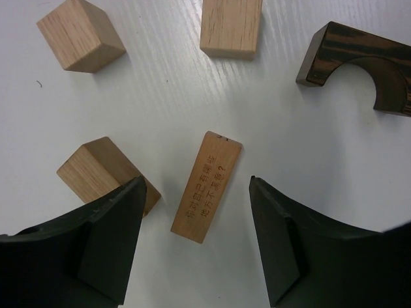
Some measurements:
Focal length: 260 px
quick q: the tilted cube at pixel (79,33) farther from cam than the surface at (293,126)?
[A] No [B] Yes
[A]
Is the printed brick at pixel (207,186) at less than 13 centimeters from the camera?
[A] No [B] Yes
[A]
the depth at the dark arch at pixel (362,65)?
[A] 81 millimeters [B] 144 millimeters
[B]
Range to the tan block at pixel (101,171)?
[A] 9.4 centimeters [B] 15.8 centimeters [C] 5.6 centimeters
[B]
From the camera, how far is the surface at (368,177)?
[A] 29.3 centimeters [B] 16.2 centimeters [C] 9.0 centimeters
[B]
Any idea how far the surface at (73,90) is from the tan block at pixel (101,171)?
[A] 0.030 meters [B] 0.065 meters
[B]
